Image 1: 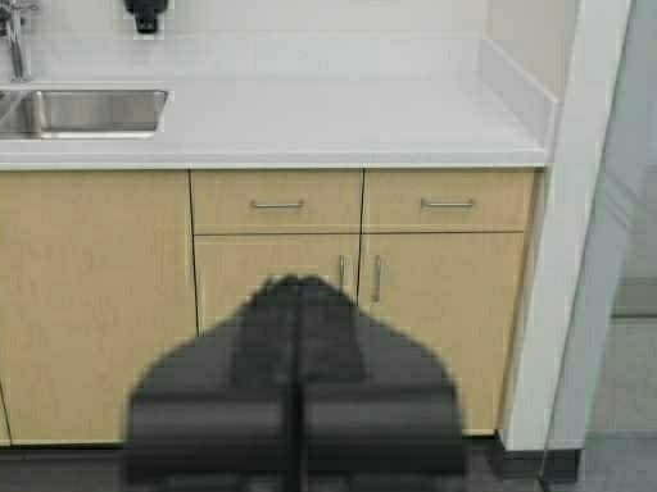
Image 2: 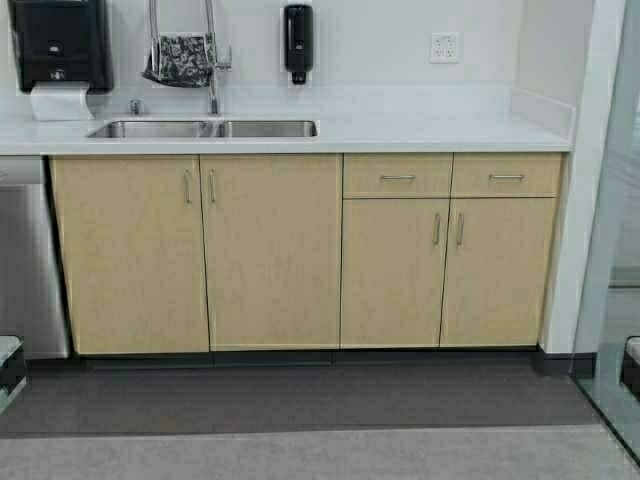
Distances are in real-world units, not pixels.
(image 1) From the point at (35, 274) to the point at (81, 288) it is 0.09 m.
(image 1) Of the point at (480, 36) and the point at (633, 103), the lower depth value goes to the point at (633, 103).
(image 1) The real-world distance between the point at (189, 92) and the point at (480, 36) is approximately 0.71 m.
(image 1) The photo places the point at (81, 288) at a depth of 1.64 m.
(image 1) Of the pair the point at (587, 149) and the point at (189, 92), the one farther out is the point at (189, 92).
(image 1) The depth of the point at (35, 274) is 1.62 m.
